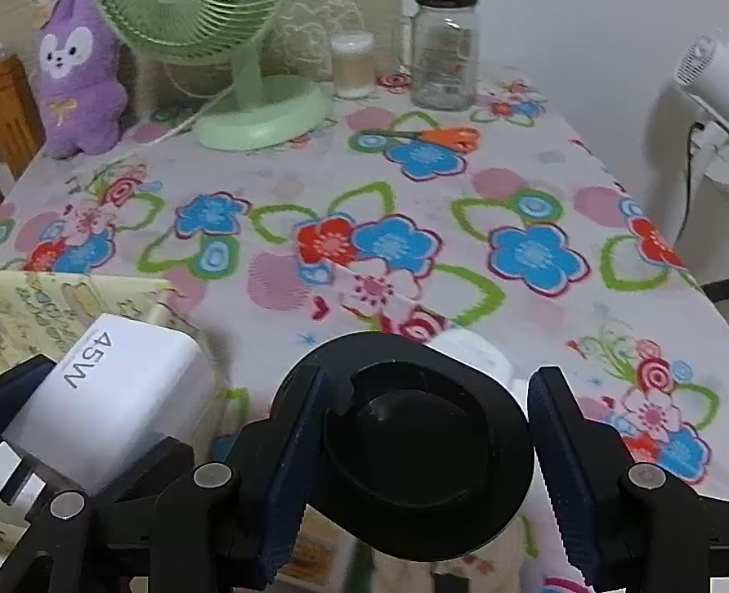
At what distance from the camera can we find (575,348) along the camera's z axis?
309 mm

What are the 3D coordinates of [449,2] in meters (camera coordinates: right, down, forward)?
(0.083, -0.308, 0.459)

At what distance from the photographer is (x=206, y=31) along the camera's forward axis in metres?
0.398

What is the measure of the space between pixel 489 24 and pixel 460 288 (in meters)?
0.460

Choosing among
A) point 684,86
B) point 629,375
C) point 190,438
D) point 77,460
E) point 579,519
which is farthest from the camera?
point 684,86

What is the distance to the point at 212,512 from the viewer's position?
2.93 inches

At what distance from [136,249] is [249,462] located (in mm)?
384

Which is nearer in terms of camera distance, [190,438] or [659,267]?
[190,438]

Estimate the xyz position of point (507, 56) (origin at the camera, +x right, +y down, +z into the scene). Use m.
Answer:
(0.200, -0.346, 0.646)

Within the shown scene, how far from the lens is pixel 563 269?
1.182ft

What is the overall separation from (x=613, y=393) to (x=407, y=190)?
25.4cm

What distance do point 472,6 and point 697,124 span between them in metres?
0.398

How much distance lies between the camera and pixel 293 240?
40.9cm

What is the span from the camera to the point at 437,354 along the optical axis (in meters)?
0.126

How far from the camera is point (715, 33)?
0.609 m

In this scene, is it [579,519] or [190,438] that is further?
[190,438]

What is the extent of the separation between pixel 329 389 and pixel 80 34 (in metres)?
0.607

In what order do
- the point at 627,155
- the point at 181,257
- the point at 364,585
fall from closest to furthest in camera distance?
the point at 364,585, the point at 181,257, the point at 627,155

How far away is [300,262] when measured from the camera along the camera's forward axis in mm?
388

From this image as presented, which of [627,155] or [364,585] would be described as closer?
[364,585]

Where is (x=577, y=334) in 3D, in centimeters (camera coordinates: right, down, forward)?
(14.2, 2.8, 31.7)

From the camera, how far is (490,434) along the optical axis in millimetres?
109

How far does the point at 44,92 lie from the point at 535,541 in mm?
684
